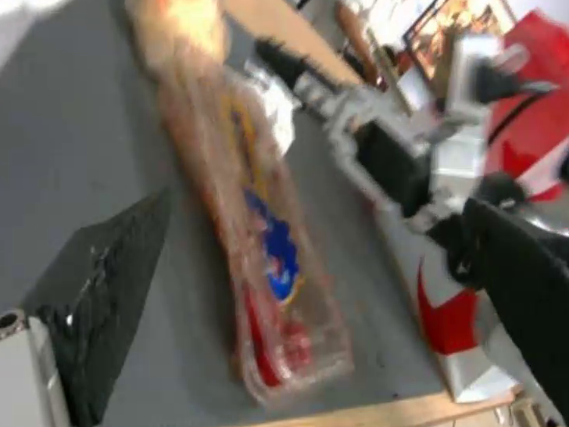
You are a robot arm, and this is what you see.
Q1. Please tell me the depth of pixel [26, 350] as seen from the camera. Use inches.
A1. 2.6 inches

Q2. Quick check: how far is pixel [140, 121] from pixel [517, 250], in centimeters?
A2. 24.5 centimeters

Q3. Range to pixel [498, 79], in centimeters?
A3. 20.6 centimeters

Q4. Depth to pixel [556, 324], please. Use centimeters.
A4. 8.6 centimeters

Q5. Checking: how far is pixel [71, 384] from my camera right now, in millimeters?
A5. 73 millimeters

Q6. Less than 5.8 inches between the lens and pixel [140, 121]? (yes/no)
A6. No

